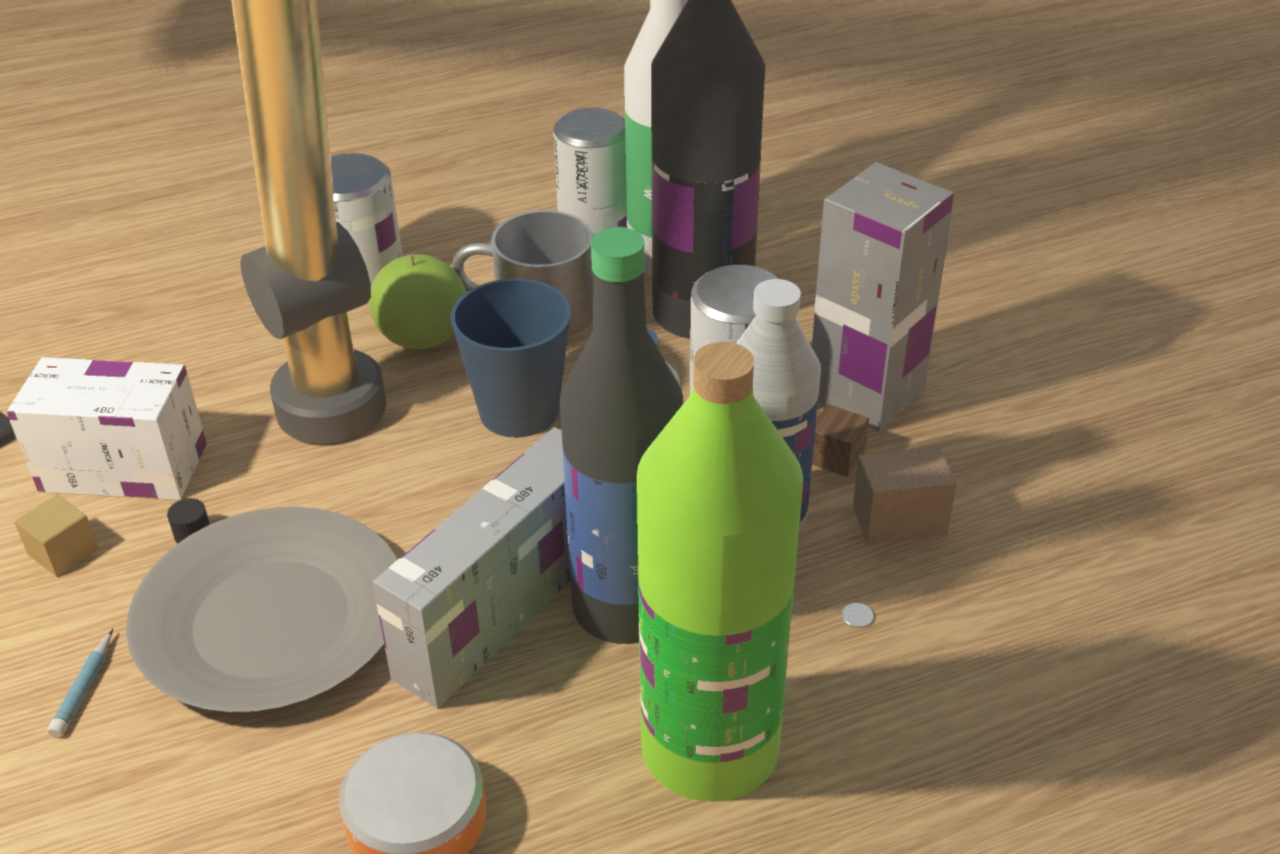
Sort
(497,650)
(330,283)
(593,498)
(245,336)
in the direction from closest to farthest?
(593,498), (497,650), (330,283), (245,336)

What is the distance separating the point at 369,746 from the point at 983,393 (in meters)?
0.57

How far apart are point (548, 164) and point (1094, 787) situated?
828 millimetres

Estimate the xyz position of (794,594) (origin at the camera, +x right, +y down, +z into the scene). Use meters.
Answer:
(0.108, 0.117, 1.021)

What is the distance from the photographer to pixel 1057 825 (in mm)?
879

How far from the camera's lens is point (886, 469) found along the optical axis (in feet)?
3.41

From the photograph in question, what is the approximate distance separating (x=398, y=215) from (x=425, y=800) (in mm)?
689

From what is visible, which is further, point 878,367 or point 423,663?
point 878,367

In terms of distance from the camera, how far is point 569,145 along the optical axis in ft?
4.13

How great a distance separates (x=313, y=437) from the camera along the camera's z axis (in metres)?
1.14

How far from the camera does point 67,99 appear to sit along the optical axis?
156.9cm

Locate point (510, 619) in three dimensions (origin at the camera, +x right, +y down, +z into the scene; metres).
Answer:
(-0.087, 0.130, 0.982)

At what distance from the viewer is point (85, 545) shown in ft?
3.44

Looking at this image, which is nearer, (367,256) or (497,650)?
(497,650)

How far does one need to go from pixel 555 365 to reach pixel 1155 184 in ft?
2.20

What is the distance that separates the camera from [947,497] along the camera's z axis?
103.7cm

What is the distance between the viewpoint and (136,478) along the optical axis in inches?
42.83
